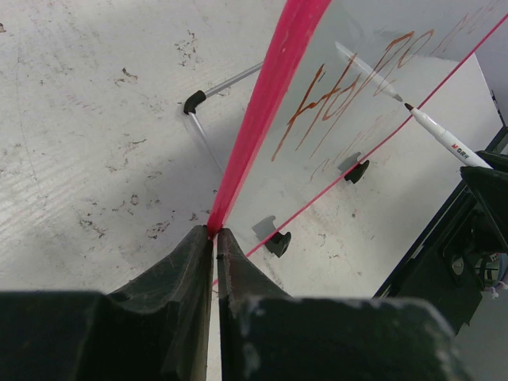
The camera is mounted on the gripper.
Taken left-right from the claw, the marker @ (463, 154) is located 18.7 centimetres to the right.
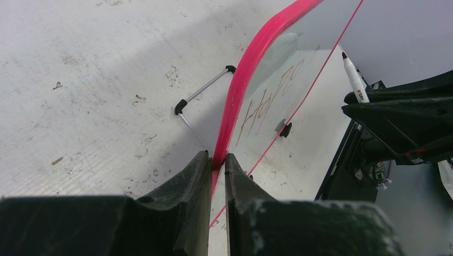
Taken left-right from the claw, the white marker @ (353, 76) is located 13.8 centimetres to the right.
